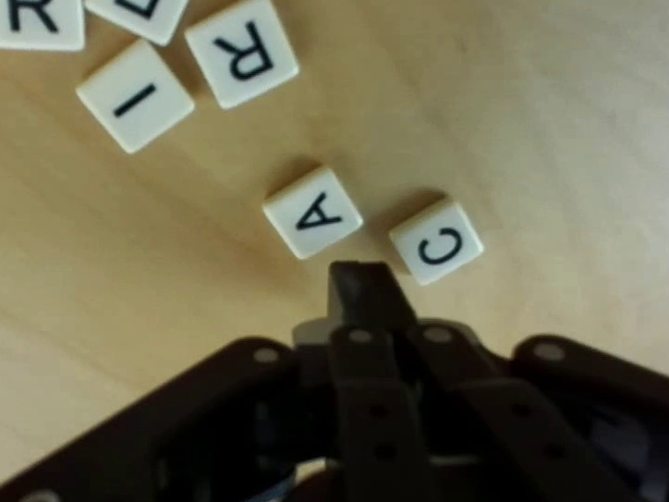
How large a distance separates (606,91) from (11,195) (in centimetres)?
14.1

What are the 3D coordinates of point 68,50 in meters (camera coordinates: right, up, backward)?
(-0.055, 0.042, -0.135)

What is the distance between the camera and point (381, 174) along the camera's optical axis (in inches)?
6.54

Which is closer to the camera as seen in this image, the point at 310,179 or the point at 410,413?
the point at 410,413

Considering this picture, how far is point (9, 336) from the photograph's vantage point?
0.550ft

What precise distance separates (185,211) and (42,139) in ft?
0.12

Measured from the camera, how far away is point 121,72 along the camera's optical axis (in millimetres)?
136

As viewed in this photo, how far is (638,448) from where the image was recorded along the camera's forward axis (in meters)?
0.12

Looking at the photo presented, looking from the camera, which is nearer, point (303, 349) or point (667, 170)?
point (303, 349)

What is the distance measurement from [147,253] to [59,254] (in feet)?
0.07

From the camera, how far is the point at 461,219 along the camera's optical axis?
175 mm

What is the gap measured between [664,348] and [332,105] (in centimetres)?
13.1

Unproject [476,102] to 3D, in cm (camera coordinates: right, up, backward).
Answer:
(3.2, 3.5, -16.2)

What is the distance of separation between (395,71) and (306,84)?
0.02 metres

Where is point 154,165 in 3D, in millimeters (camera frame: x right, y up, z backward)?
(-41, 20, -152)

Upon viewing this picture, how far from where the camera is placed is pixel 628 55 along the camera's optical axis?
164 millimetres

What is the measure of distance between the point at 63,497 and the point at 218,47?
92 mm

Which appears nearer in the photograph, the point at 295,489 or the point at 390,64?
the point at 295,489

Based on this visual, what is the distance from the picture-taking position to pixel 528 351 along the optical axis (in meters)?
0.13

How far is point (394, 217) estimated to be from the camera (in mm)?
174

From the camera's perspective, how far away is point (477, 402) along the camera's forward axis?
0.10 m

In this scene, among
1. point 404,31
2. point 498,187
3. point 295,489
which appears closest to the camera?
point 295,489

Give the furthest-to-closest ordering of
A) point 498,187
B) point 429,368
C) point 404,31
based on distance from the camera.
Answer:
point 498,187 → point 404,31 → point 429,368
